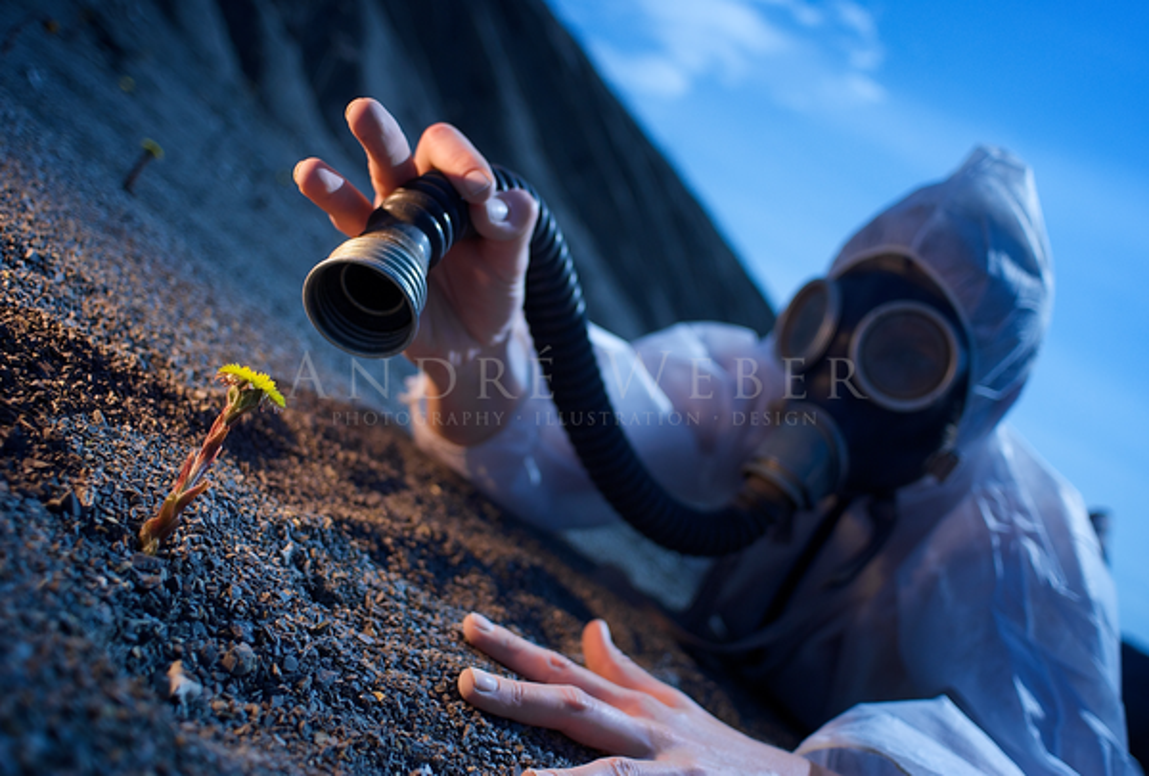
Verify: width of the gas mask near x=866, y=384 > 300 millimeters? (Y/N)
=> N.
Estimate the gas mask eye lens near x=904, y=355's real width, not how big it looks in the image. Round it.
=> 8 centimeters.
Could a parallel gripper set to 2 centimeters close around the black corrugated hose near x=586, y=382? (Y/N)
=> N.
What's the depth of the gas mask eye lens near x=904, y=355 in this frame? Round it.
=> 63 centimeters.
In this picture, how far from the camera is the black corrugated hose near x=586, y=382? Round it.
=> 53 centimeters.
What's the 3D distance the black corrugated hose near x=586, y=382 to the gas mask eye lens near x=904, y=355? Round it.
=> 27 centimeters.
